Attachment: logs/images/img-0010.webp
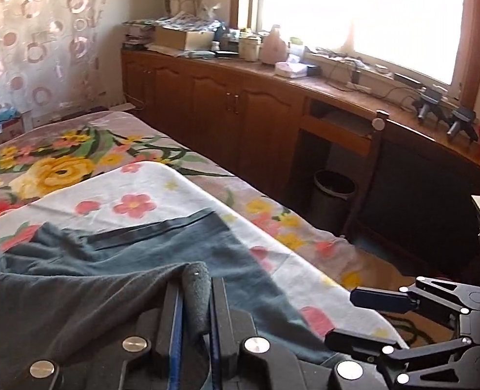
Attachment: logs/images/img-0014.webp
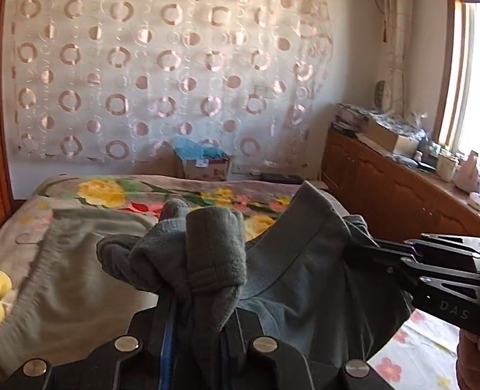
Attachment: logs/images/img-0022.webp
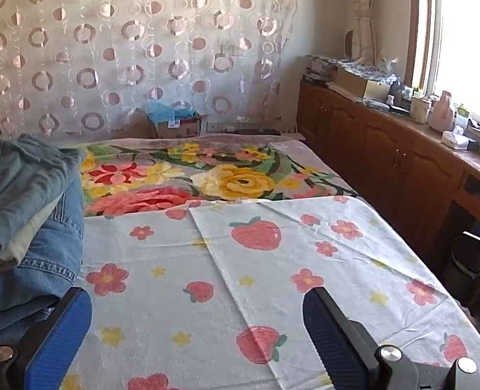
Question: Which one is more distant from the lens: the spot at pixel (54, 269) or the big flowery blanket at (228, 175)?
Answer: The big flowery blanket at (228, 175)

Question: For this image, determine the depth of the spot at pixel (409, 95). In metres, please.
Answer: 1.740 m

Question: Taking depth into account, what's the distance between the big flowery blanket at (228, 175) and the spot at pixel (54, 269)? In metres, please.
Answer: 0.994 m

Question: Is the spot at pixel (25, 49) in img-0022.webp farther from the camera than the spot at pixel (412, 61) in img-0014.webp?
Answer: No

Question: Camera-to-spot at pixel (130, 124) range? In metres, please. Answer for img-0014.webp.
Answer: 1.994 m

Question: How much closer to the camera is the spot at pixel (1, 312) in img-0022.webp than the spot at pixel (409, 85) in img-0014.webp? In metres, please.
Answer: 1.788 m

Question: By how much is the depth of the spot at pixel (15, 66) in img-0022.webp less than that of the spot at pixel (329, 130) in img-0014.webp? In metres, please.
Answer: 0.802 m

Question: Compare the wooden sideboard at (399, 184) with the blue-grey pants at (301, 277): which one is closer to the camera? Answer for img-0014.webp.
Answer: The blue-grey pants

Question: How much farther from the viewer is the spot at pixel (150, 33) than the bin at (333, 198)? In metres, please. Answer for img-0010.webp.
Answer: 0.331 m

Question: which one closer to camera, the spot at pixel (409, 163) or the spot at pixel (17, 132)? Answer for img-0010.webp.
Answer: The spot at pixel (409, 163)

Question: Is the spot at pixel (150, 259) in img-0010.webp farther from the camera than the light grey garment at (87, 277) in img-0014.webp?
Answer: Yes

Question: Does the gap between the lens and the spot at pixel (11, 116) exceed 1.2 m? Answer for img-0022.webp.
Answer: Yes

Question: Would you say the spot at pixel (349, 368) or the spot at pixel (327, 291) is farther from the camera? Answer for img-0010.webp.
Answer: The spot at pixel (327, 291)

